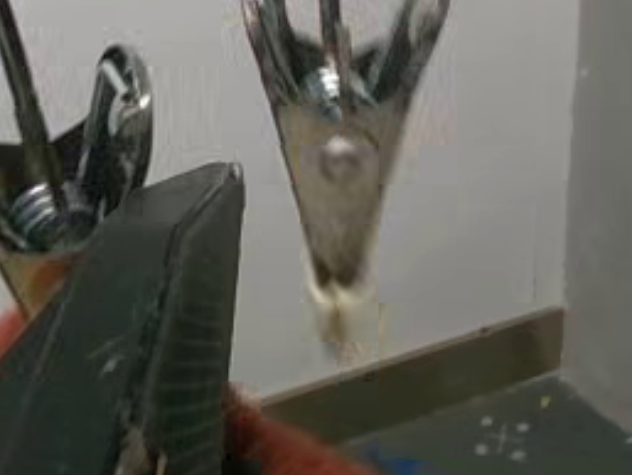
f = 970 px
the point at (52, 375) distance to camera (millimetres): 71
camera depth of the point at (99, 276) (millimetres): 79
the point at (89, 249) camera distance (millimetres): 85
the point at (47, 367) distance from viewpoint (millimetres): 72
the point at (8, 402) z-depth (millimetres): 71
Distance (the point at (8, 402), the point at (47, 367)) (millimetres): 3
